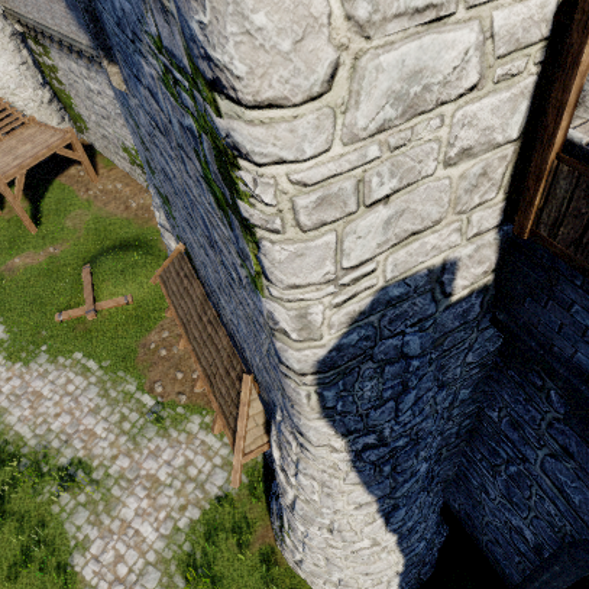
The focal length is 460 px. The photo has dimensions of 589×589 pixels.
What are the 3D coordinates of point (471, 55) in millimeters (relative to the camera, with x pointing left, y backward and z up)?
(-1232, -3110, 1673)

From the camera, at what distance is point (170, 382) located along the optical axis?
51.7ft

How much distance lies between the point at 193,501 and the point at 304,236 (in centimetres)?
1181

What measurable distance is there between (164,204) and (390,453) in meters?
8.07

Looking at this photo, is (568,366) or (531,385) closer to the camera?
(568,366)

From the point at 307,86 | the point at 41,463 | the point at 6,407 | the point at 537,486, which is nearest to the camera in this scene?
the point at 307,86

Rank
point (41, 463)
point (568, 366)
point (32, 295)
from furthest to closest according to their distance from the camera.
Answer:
point (32, 295) → point (41, 463) → point (568, 366)

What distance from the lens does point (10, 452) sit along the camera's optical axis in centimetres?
1480

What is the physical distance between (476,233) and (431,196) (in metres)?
1.04

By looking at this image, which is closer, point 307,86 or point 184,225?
point 307,86

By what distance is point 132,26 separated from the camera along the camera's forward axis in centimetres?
440

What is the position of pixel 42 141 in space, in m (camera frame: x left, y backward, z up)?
(11.67, -20.82, 7.15)

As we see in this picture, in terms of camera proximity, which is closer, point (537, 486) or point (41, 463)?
point (537, 486)

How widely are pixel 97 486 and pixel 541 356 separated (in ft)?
42.2

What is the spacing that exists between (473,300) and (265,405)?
5.30 metres

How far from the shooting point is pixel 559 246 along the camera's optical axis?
13.9 feet

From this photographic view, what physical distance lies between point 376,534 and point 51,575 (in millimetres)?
9190

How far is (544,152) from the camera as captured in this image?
383cm

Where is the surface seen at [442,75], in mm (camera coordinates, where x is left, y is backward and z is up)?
(-1026, -3107, 1525)

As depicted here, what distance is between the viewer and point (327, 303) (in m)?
4.22

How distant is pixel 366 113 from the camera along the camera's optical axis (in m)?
3.01

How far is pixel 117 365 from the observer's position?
53.9 feet

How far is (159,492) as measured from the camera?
1349 centimetres
